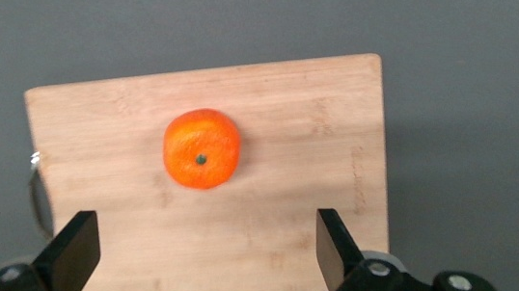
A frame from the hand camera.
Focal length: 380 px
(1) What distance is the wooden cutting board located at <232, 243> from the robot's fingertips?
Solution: ~22.2cm
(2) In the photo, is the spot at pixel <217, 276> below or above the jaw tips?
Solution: below
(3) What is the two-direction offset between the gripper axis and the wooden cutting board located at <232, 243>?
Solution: right 1.0cm, down 10.4cm
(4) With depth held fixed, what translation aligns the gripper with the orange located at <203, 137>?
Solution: left 1.3cm, up 1.5cm
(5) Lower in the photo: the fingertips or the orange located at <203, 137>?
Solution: the fingertips
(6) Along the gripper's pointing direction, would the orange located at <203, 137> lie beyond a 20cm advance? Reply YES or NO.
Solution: NO
